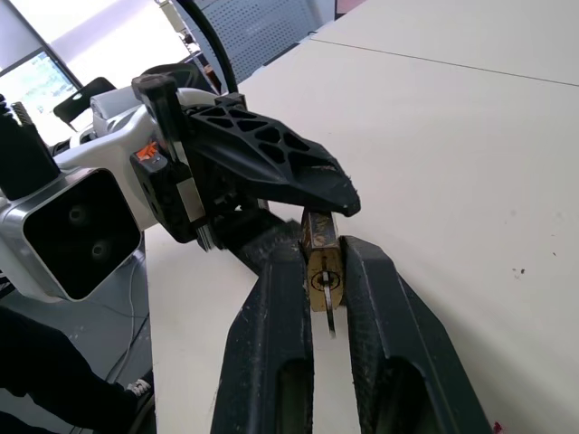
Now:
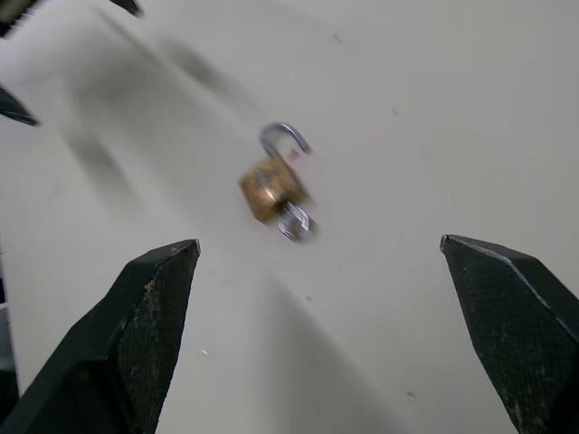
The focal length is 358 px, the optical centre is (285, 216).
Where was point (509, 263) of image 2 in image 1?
on the gripper
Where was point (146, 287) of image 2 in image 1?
on the gripper
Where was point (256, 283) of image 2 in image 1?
out of view
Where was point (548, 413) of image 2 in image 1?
on the gripper
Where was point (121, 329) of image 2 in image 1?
on the gripper
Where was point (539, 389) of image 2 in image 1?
on the gripper
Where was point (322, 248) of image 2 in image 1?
out of view
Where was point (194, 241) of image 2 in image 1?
on the gripper
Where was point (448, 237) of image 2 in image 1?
on the gripper
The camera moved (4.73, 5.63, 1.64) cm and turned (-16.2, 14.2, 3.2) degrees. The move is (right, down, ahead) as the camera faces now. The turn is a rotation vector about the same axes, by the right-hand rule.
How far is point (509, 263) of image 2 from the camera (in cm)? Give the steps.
In image 1: it moves with the camera, so can't triangulate
Estimated depth ≈ 7.3 cm
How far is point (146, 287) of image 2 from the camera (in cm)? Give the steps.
In image 1: it moves with the camera, so can't triangulate
Estimated depth ≈ 6.8 cm
